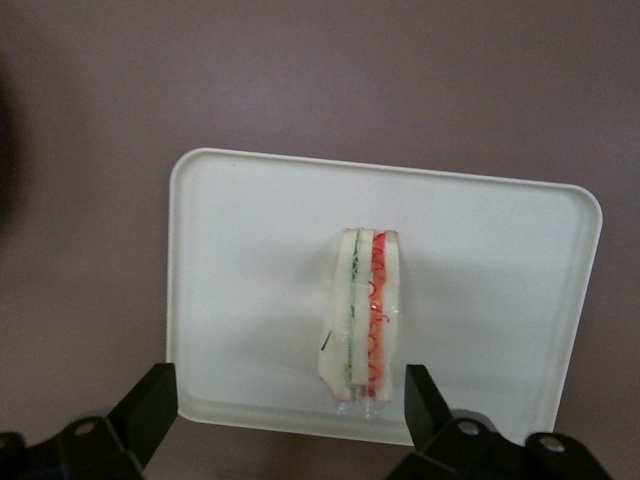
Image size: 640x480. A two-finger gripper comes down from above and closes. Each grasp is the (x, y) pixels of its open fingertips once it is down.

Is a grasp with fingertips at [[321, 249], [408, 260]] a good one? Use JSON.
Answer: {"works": false, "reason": "slips"}

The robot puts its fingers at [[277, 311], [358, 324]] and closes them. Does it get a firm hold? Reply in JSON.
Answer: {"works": false, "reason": "finger_hits_object"}

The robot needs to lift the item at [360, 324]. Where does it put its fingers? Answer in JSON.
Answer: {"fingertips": [[314, 308], [406, 314]]}

